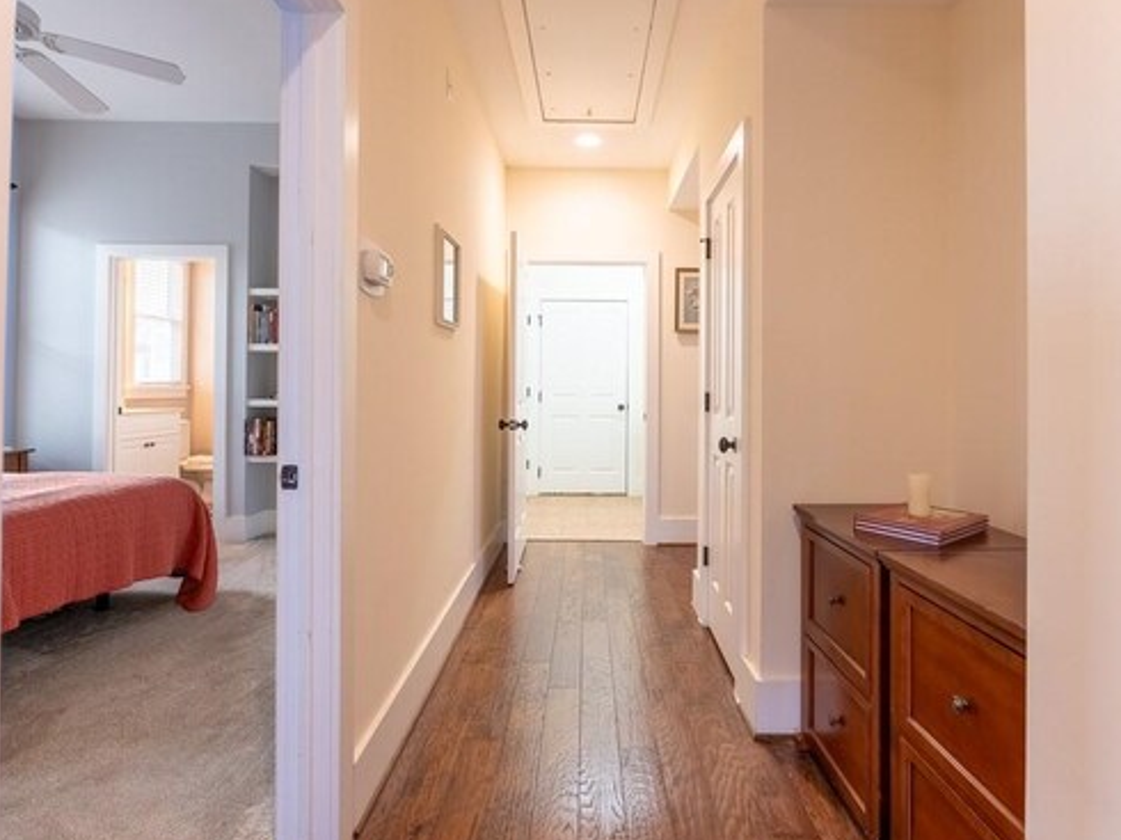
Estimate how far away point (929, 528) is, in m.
1.540
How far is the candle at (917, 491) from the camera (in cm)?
162.4
